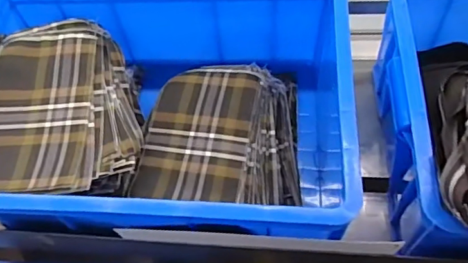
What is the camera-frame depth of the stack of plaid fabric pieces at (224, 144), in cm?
73.5
